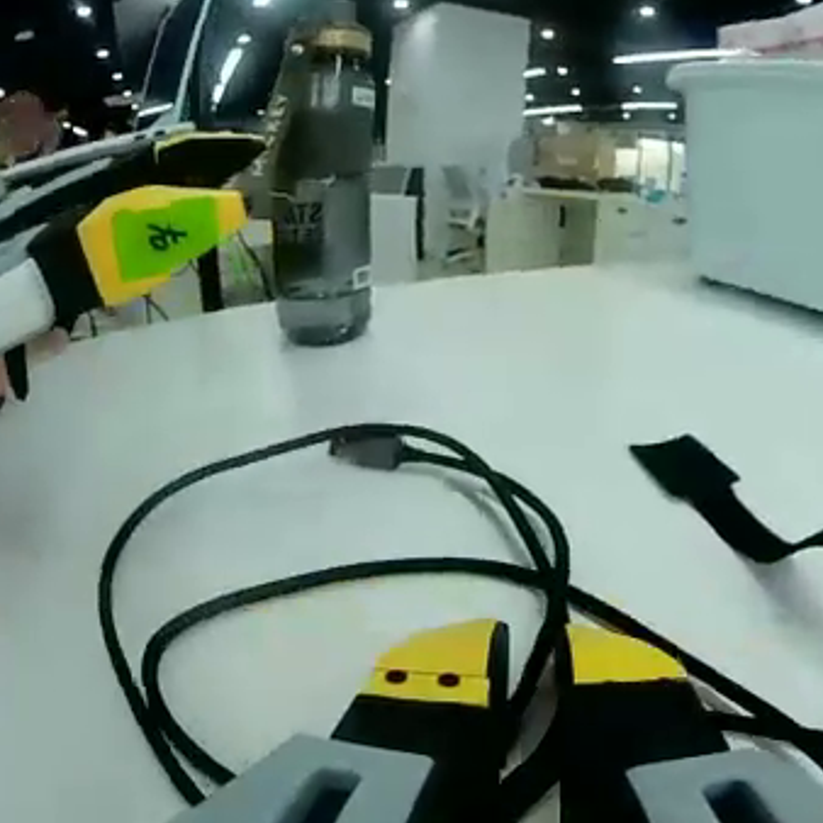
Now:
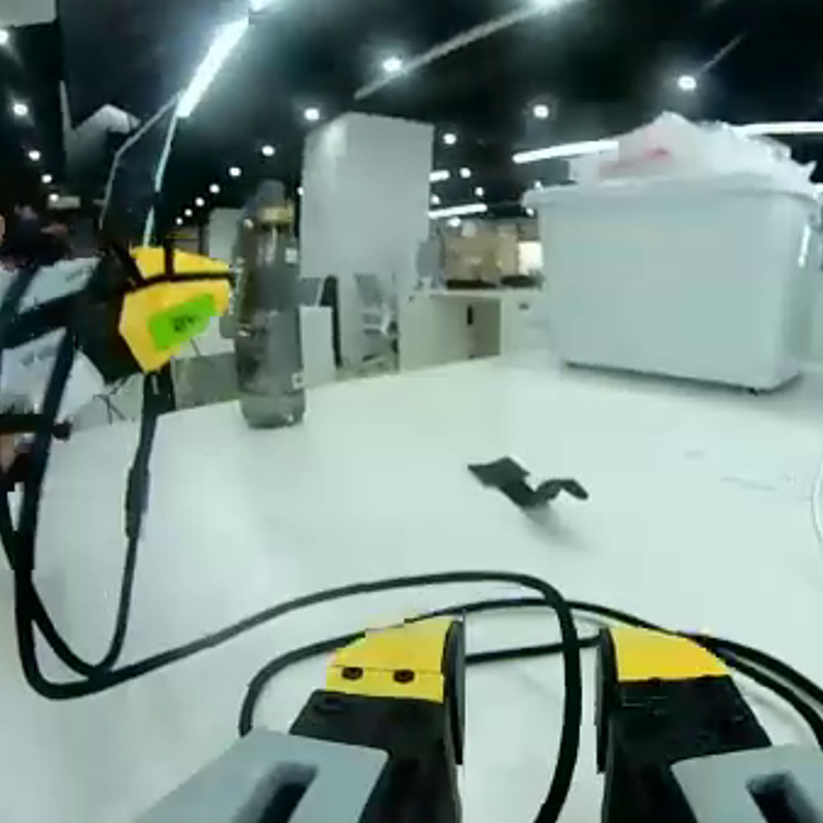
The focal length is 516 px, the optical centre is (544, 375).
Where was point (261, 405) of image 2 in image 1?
[306, 310]
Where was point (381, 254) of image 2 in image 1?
[470, 148]
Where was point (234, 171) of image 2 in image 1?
hidden
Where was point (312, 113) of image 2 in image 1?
[401, 2]
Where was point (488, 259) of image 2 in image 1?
[583, 161]
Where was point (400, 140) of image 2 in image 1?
[494, 33]
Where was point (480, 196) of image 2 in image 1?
[577, 96]
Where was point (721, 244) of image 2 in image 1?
out of view
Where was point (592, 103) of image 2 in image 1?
[701, 12]
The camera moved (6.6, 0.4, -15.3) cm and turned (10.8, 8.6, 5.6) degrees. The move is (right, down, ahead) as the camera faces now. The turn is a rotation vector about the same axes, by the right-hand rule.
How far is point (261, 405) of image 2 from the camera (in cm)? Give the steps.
Match in image 1: (306, 310)
Lens distortion: too large to triangulate
Depth by eye ≈ 45.9 cm
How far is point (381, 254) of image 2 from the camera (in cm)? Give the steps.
Match in image 1: (470, 148)
Lens distortion: too large to triangulate
Depth by eye ≈ 491.4 cm
